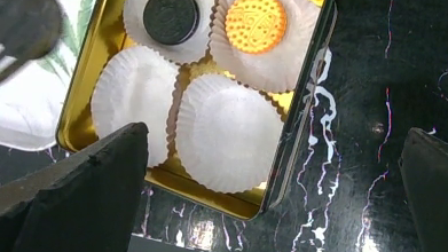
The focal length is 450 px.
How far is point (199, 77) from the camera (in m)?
0.342
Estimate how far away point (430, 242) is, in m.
0.122
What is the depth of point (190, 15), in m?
0.354
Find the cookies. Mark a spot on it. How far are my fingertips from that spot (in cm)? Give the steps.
Where the fingertips would meet: at (269, 137), depth ~ 14.9 cm
Cookies: at (254, 22), depth ~ 34.0 cm
Forward = object depth - fingertip depth = 34.0 - 14.9 = 19.1 cm
Right of the fingertips ~ -1.3 cm
Down from the fingertips ~ -6.2 cm
Straight-line distance = sqrt(forward**2 + right**2 + down**2) = sqrt(19.1**2 + (-1.3)**2 + (-6.2)**2) = 20.1 cm
